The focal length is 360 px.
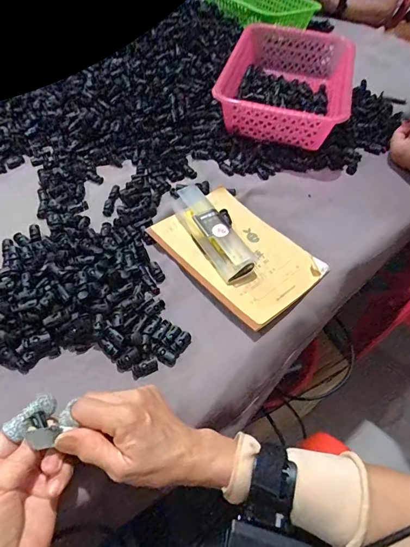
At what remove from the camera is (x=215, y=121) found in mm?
618

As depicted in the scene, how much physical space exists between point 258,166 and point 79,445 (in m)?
0.465

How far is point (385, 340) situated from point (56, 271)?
76.9 cm

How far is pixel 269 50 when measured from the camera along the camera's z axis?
0.726 m

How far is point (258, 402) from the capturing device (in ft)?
1.389

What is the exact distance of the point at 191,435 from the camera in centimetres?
31.6

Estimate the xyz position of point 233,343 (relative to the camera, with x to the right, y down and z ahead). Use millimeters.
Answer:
(33, 81, 411)

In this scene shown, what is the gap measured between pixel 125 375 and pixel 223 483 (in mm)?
142

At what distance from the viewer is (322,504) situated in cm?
28.7

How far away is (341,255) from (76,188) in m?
0.401

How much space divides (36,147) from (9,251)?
233 millimetres

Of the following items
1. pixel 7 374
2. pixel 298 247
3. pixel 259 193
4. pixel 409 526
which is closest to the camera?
pixel 409 526

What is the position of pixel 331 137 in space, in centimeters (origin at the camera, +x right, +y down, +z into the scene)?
(21.4, -22.9, 60.2)

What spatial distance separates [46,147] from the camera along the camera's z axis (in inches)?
23.44

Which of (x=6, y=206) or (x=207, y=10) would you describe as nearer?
(x=6, y=206)

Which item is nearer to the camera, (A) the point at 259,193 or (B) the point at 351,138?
(A) the point at 259,193

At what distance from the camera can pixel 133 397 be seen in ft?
1.011

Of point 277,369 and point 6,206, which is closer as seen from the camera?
point 277,369

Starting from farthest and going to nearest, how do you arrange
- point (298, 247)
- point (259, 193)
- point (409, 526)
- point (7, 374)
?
point (259, 193)
point (298, 247)
point (7, 374)
point (409, 526)

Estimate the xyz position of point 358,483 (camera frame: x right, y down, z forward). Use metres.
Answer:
(0.125, 0.171, 0.290)

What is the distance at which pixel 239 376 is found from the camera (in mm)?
394

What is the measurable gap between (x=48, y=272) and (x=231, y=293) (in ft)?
0.720

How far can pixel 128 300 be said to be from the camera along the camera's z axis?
412 mm
